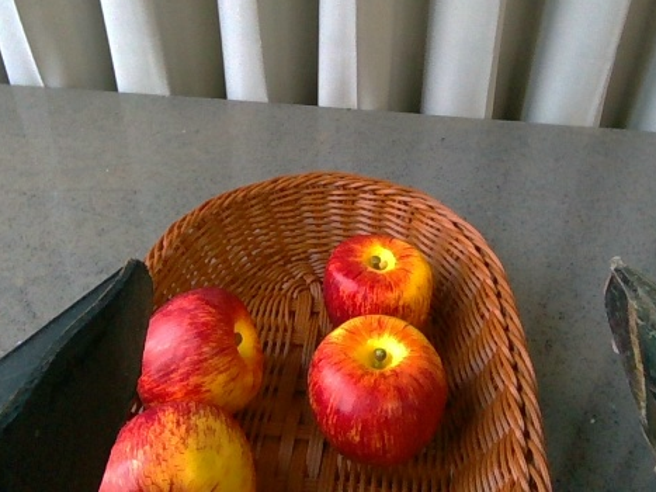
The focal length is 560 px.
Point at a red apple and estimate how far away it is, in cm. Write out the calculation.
Position in the image: (377, 274)
Edges: (323, 279), (431, 281)
Span in pixels = sqrt((431 - 323)^2 + (281 - 279)^2) = 108 px
True span ≈ 6.6 cm
Depth = focal length * true span / span in pixels = 560 * 6.6 / 108 = 34.2 cm
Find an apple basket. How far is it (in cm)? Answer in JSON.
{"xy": [259, 242], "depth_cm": 43.4}
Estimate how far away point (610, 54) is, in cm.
62.1
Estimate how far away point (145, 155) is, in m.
0.605
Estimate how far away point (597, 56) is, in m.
0.624
